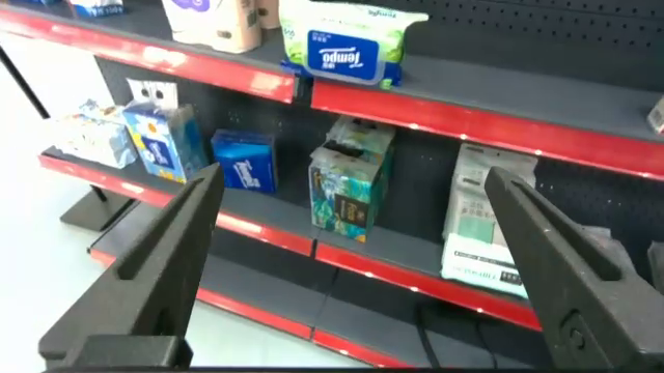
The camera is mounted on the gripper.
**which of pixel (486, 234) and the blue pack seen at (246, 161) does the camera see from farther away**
Between the blue pack seen at (246, 161) and pixel (486, 234), the one that lies farther from the camera is the blue pack seen at (246, 161).

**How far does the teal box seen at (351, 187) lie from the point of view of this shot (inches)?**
Measured from the camera, the teal box seen at (351, 187) is 26.9 in away.

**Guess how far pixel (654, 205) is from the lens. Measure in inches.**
Looking through the camera, pixel (654, 205) is about 30.4 in away.

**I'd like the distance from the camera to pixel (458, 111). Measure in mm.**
The z-distance from the camera to pixel (458, 111) is 456 mm.

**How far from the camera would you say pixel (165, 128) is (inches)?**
Seen from the camera, pixel (165, 128) lies at a depth of 33.4 in.

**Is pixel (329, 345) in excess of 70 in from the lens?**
No

